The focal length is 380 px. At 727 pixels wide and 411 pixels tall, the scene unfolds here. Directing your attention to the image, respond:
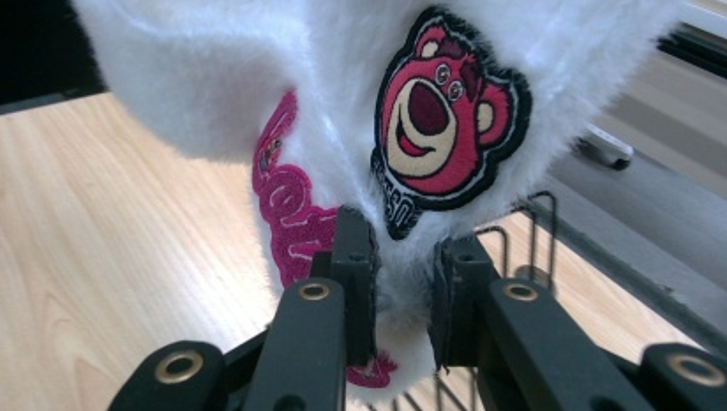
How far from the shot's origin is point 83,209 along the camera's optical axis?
389 mm

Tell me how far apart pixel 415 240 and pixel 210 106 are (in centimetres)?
9.2

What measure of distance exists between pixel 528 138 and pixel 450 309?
3.7 centimetres

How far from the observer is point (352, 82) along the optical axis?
96 mm

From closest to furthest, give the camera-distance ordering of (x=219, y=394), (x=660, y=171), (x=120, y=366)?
(x=219, y=394) → (x=120, y=366) → (x=660, y=171)

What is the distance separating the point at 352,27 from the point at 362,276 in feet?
0.19

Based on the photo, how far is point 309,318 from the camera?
6.4cm

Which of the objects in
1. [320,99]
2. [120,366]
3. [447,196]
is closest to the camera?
[447,196]

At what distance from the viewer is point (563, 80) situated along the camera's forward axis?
6.8cm

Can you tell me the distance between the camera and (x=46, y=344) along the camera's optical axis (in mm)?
299

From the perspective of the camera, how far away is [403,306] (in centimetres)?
9.8

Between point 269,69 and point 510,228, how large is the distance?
0.42m

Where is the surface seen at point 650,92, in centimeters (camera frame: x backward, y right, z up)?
(-111.9, 84.2, 33.2)

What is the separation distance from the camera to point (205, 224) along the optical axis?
401 millimetres

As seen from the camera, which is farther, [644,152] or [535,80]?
[644,152]

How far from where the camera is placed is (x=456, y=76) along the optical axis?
0.08 metres

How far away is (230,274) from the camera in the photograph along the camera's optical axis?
1.204 ft

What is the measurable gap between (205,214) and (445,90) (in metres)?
0.38

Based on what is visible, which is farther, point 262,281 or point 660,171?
point 660,171

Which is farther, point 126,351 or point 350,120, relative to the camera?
point 126,351

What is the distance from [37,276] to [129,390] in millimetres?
383

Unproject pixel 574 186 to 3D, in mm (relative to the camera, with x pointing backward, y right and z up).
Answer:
(-1541, 849, 78)

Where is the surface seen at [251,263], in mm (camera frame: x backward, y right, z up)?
(-379, -111, -58)
